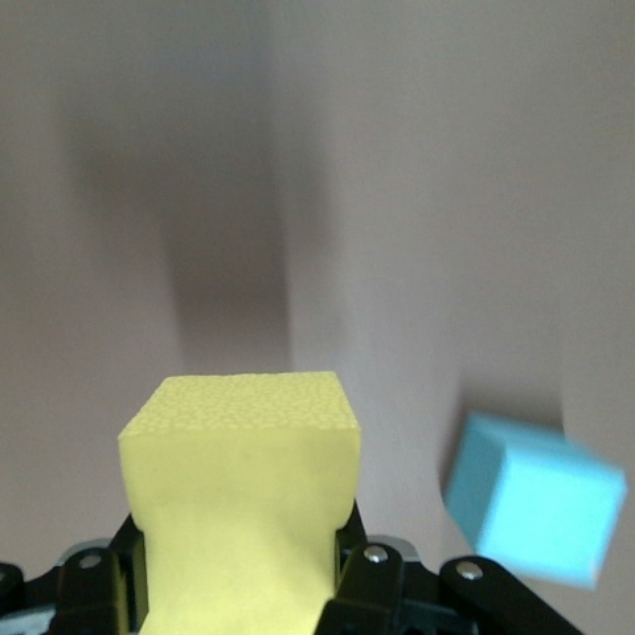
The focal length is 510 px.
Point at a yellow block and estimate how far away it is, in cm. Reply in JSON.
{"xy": [240, 463], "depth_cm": 12.6}
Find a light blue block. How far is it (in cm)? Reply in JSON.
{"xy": [533, 499], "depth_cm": 25.8}
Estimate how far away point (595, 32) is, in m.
0.28
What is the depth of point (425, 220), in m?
0.30
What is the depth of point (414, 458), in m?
0.31
